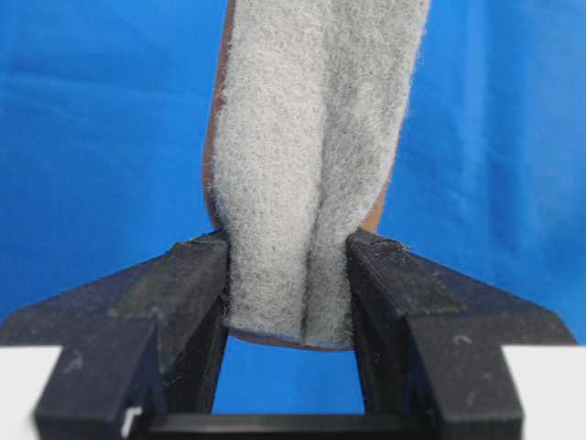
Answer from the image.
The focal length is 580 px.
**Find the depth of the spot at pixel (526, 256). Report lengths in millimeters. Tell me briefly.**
It's 279mm away.

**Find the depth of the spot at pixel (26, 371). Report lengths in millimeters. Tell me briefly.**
It's 76mm away.

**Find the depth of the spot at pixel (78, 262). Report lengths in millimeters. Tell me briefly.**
It's 269mm away.

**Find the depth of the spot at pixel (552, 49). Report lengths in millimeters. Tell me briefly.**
It's 310mm away.

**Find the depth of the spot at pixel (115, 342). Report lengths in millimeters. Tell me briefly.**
It's 82mm away.

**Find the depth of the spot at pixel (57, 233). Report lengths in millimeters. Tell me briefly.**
It's 273mm away.

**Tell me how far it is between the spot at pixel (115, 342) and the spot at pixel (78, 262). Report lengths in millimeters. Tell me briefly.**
Estimated: 200mm.

